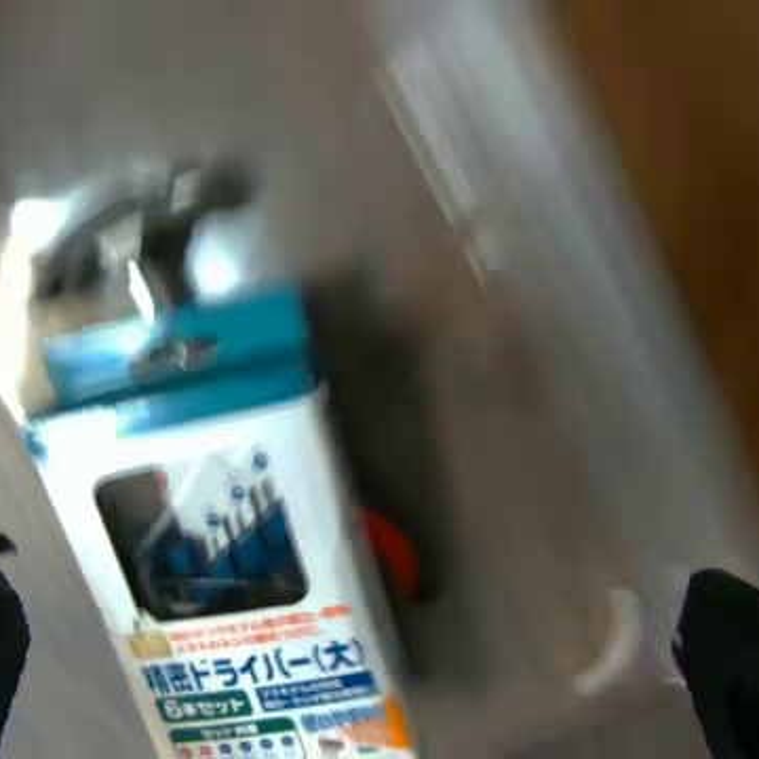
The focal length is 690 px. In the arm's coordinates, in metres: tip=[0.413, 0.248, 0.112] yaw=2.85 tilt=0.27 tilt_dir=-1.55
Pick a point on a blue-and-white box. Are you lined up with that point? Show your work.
Blue-and-white box: at (228, 551)
Where the gripper would land: (380, 423)
Offset right in the image ≈ -0.037 m
Offset up in the image ≈ -0.026 m
Image right, in the arm's axes = (cos(yaw), sin(yaw)) = (cos(2.85), sin(2.85)) = (-0.958, 0.287)
Image up, in the arm's axes = (-sin(yaw), cos(yaw)) = (-0.287, -0.958)
Move = offset right × image right + offset up × image up = -0.037 × (-0.958, 0.287) + (-0.026) × (-0.287, -0.958) = (0.043, 0.014) m
Goal = tip + move = (0.413, 0.248) + (0.043, 0.014) = (0.456, 0.262) m
Distance to move = √(0.043² + 0.014²) = 0.045 m
Lined up (within 0.02 m)? 0.045 ≥ 0.02, so no
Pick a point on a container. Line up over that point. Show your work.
Container: at (521, 192)
Where the gripper would land: (380, 423)
Offset right in the image ≈ 0.039 m
Offset up in the image ≈ 0.068 m
Image right, in the arm's axes = (cos(yaw), sin(yaw)) = (cos(2.85), sin(2.85)) = (-0.958, 0.287)
Image up, in the arm's axes = (-sin(yaw), cos(yaw)) = (-0.287, -0.958)
Move = offset right × image right + offset up × image up = 0.039 × (-0.958, 0.287) + 0.068 × (-0.287, -0.958) = (-0.057, -0.054) m
Goal = tip + move = (0.413, 0.248) + (-0.057, -0.054) = (0.356, 0.194) m
Distance to move = √((-0.057)² + (-0.054)²) = 0.079 m
Already lined up (within 0.02 m)? 0.079 ≥ 0.02, so no
